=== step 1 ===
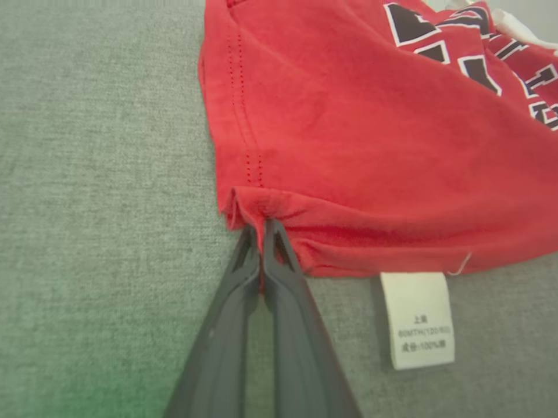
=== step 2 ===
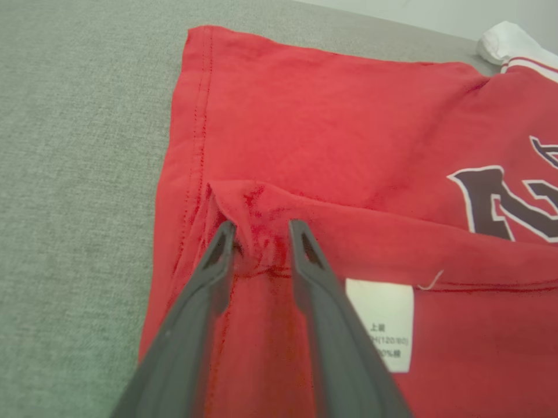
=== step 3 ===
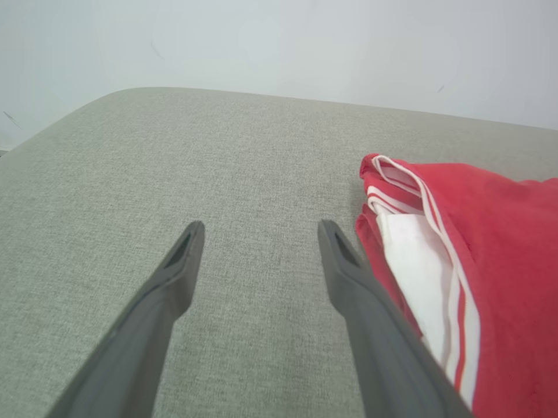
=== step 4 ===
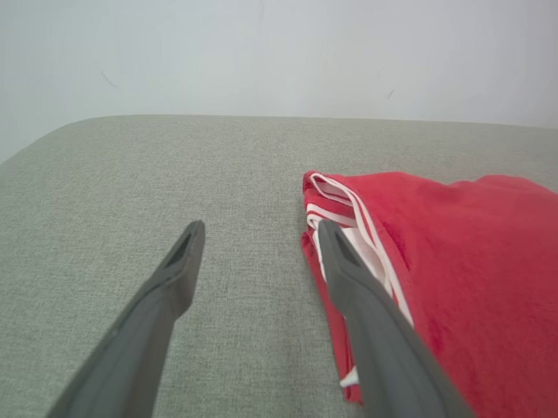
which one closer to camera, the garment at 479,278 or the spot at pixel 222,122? The garment at 479,278.
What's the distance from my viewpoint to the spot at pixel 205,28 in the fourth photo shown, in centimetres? 53.5 centimetres.
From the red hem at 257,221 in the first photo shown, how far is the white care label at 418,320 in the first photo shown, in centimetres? 6.8 centimetres.
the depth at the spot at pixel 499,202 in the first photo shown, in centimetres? 14.6 centimetres.
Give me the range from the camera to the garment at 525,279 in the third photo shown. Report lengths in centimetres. 15.9 centimetres.
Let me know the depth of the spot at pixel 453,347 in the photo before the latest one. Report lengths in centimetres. 13.1 centimetres.
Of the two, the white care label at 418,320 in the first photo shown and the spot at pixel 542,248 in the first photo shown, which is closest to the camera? The white care label at 418,320 in the first photo shown.
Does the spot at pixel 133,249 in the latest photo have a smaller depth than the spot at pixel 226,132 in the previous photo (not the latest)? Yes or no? Yes.
